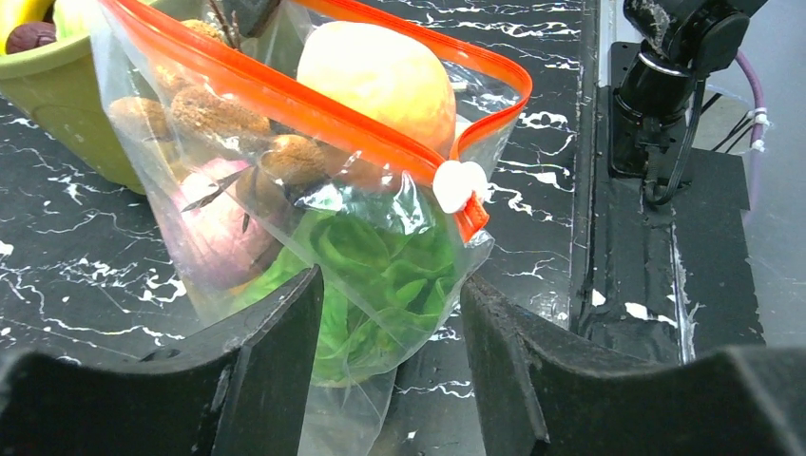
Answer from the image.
**Question:** how far to the orange zipper from the fingertips
Round it.
**Answer:** 3 inches.

